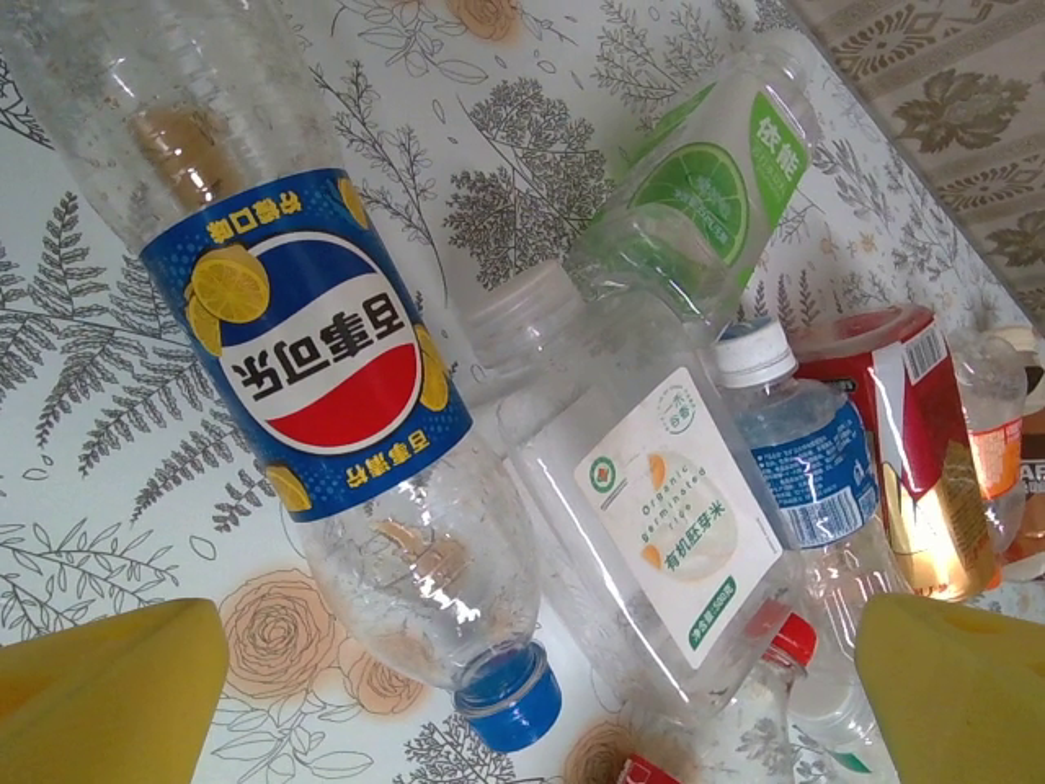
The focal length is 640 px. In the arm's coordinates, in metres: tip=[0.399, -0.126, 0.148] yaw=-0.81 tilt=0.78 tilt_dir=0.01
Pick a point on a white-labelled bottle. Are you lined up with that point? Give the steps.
White-labelled bottle: pixel (611, 415)
Where the gripper would land if it went straight down: (364, 555)
Gap right in the image ≈ 0.080 m
Gap up in the image ≈ 0.037 m
Image right, in the arm's axes = (cos(yaw), sin(yaw)) = (cos(-0.81), sin(-0.81)) = (0.689, -0.724)
Image up, in the arm's axes = (-sin(yaw), cos(yaw)) = (0.724, 0.689)
Move = gap right * image right + gap up * image up = 0.080 * (0.689, -0.724) + 0.037 * (0.724, 0.689) = (0.082, -0.032) m
New position = tip + move = (0.399, -0.126) + (0.082, -0.032) = (0.481, -0.158) m
Length of the move = sqrt(0.082^2 + (-0.032)^2) = 0.088 m
Lined up (within 0.02 m)? 0.088 >= 0.02, so no
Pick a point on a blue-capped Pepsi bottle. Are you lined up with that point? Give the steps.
Blue-capped Pepsi bottle: pixel (183, 113)
Where the gripper would land if it went straight down: (364, 555)
Gap right in the image ≈ -0.044 m
Gap up in the image ≈ 0.102 m
Image right, in the arm's axes = (cos(yaw), sin(yaw)) = (cos(-0.81), sin(-0.81)) = (0.689, -0.724)
Image up, in the arm's axes = (-sin(yaw), cos(yaw)) = (0.724, 0.689)
Move = gap right * image right + gap up * image up = -0.044 * (0.689, -0.724) + 0.102 * (0.724, 0.689) = (0.044, 0.102) m
New position = tip + move = (0.399, -0.126) + (0.044, 0.102) = (0.443, -0.024) m
Length of the move = sqrt(0.044^2 + 0.102^2) = 0.111 m
Lined up (within 0.02 m)? 0.111 >= 0.02, so no
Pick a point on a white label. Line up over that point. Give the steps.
White label: pixel (670, 494)
Where the gripper would land if it went straight down: (364, 555)
Gap right in the image ≈ 0.106 m
Gap up in the image ≈ 0.010 m
Image right, in the arm's axes = (cos(yaw), sin(yaw)) = (cos(-0.81), sin(-0.81)) = (0.689, -0.724)
Image up, in the arm's axes = (-sin(yaw), cos(yaw)) = (0.724, 0.689)
Move = gap right * image right + gap up * image up = 0.106 * (0.689, -0.724) + 0.010 * (0.724, 0.689) = (0.080, -0.070) m
New position = tip + move = (0.399, -0.126) + (0.080, -0.070) = (0.479, -0.196) m
Length of the move = sqrt(0.080^2 + (-0.070)^2) = 0.106 m
Lined up before moving (within 0.02 m)? 0.106 >= 0.02, so no
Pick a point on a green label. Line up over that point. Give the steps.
Green label: pixel (727, 592)
Where the gripper would land if it went straight down: (364, 555)
Gap right in the image ≈ 0.133 m
Gap up in the image ≈ -0.027 m
Image right, in the arm's axes = (cos(yaw), sin(yaw)) = (cos(-0.81), sin(-0.81)) = (0.689, -0.724)
Image up, in the arm's axes = (-sin(yaw), cos(yaw)) = (0.724, 0.689)
Move = gap right * image right + gap up * image up = 0.133 * (0.689, -0.724) + (-0.027) * (0.724, 0.689) = (0.072, -0.115) m
New position = tip + move = (0.399, -0.126) + (0.072, -0.115) = (0.471, -0.241) m
Length of the move = sqrt(0.072^2 + (-0.115)^2) = 0.136 m
Lined up before moving (within 0.02 m)? 0.136 >= 0.02, so no
